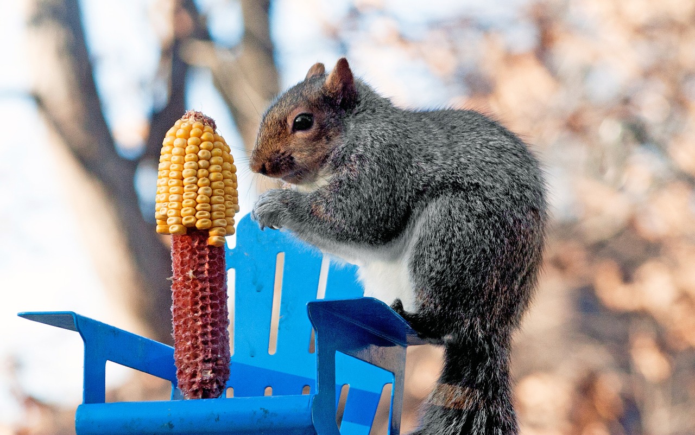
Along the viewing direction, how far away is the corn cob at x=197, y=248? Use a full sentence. In camera coordinates, the corn cob at x=197, y=248 has a depth of 54.8 centimeters.
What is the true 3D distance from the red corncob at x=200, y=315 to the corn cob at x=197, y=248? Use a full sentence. The distance separating the red corncob at x=200, y=315 and the corn cob at x=197, y=248 is roughly 3.8 centimeters.
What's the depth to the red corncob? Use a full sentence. In this image, the depth of the red corncob is roughly 54.3 centimeters.
